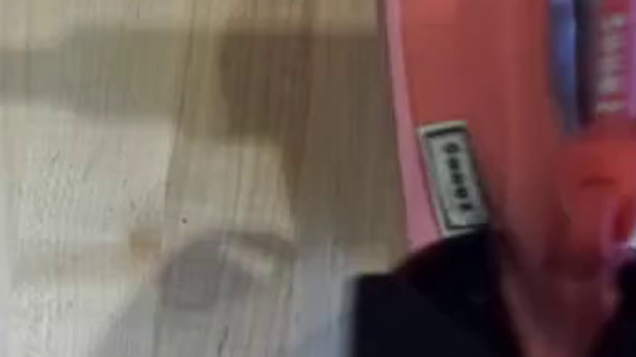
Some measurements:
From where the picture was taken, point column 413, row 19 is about 18cm away.
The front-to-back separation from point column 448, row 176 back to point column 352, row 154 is 6cm.
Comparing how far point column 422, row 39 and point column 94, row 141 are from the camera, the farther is point column 94, row 141.
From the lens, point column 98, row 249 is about 23cm away.
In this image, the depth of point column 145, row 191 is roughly 23cm.
